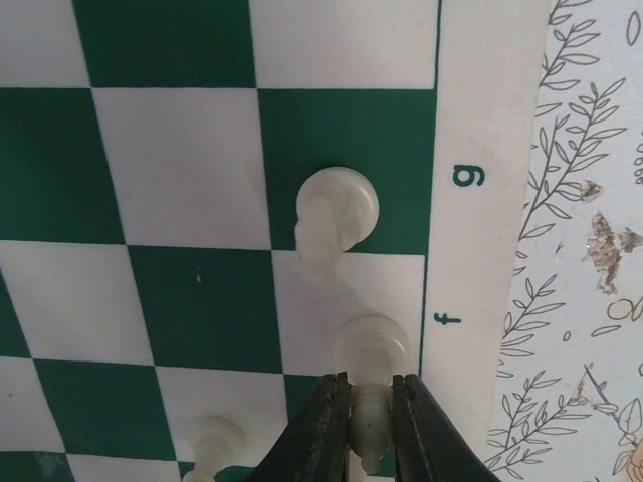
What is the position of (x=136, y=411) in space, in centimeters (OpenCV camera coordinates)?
(-5.5, 5.1, 13.5)

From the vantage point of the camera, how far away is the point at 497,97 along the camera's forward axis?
85mm

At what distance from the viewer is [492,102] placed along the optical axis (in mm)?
86

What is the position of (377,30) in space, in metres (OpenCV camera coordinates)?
(0.011, -0.042, 0.085)

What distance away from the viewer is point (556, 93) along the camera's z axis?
0.084 metres

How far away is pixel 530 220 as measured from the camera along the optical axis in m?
0.095

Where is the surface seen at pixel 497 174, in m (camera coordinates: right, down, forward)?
(0.038, -0.015, 0.091)

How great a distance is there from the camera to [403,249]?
0.101 m

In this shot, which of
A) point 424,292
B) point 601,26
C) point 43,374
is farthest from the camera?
point 43,374

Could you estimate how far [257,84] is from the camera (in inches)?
3.66

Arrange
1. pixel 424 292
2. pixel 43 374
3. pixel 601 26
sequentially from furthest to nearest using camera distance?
pixel 43 374 > pixel 424 292 > pixel 601 26

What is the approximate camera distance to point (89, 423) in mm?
140

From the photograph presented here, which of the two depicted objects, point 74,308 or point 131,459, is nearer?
point 74,308

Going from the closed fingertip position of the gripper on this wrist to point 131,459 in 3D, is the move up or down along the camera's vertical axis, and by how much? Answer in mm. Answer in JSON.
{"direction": "down", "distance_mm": 36}

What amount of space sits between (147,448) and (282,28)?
12.9 cm

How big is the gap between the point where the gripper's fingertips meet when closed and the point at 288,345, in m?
0.030

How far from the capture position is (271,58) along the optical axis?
90 millimetres

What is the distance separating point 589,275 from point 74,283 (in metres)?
0.130

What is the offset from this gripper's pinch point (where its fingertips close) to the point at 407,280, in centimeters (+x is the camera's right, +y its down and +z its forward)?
(1.0, -2.5, 1.0)

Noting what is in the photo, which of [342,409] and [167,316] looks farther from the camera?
[167,316]

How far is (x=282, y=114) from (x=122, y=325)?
0.074m

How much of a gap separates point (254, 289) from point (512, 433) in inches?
3.26

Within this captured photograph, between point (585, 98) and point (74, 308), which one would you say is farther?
point (74, 308)

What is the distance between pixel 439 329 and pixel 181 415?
0.081 m

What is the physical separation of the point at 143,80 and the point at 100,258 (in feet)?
0.154

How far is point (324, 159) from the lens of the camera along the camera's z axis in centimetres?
9.6

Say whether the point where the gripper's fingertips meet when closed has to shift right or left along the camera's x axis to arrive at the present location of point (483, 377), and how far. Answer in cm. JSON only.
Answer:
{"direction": "right", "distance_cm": 3.2}
